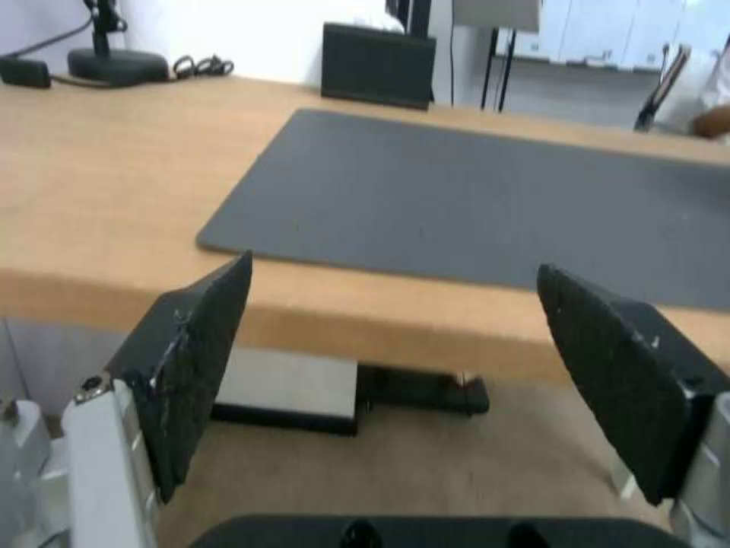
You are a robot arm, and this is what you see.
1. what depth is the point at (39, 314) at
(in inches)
9.0 inches
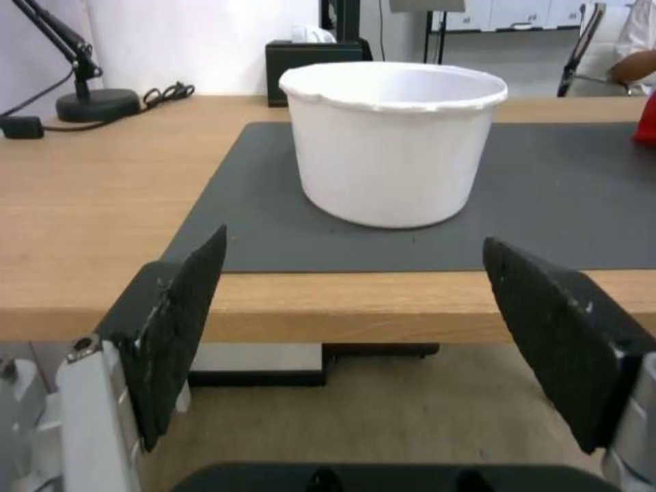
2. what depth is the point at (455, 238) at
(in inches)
13.0 inches
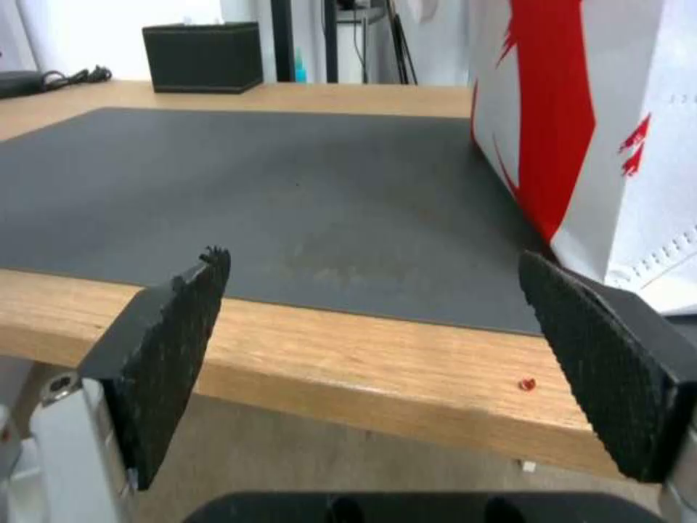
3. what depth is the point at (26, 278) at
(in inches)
11.7 inches
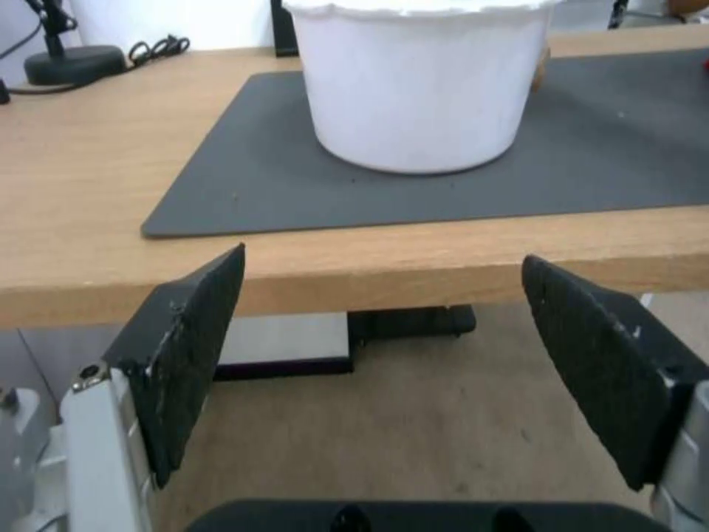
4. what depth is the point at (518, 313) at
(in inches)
53.9 inches
